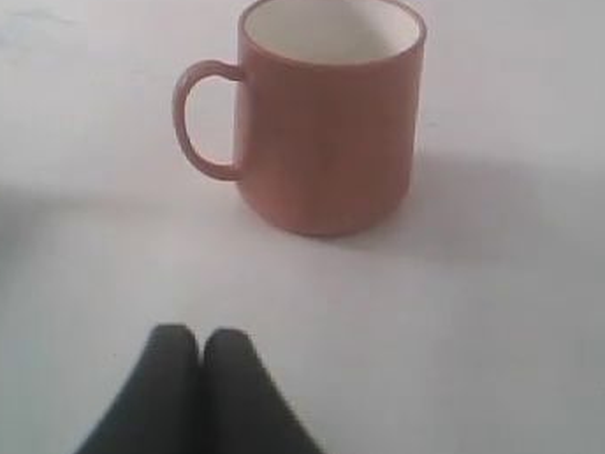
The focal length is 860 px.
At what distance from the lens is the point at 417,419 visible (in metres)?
0.325

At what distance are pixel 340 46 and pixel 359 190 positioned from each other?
77mm

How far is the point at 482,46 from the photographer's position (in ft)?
1.906

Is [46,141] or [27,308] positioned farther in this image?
[46,141]

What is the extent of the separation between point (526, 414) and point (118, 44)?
0.371m

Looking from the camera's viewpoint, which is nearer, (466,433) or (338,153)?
(466,433)

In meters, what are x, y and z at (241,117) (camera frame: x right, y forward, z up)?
(-0.027, 0.390, 0.050)

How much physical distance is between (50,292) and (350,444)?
0.473 feet

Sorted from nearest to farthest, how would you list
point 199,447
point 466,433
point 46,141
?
point 199,447
point 466,433
point 46,141

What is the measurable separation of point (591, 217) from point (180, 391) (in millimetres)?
366

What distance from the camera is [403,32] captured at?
399 millimetres

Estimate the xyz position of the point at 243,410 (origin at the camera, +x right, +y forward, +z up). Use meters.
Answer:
(-0.006, 0.094, -0.019)

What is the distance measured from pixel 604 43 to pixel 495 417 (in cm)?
34.6

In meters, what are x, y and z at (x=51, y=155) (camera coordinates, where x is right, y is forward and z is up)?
(-0.136, 0.458, 0.038)

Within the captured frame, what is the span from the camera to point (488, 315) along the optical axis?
37.2cm

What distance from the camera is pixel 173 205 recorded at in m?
0.425

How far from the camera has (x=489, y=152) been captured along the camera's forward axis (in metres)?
0.476

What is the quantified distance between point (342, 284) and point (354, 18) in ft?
0.424

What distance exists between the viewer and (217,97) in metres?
0.517

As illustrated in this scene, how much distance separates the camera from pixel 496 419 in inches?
12.92

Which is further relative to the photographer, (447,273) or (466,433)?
(447,273)

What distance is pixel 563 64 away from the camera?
22.11 inches

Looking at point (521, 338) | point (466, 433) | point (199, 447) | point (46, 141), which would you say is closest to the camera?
point (199, 447)
